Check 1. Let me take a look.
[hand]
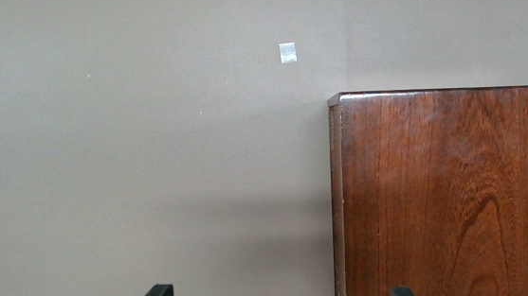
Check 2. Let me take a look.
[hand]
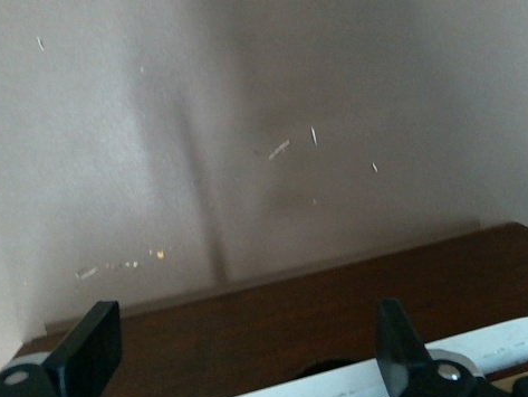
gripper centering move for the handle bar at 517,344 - 9 centimetres right; 0 centimetres down
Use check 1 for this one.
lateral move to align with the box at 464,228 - 18 centimetres right
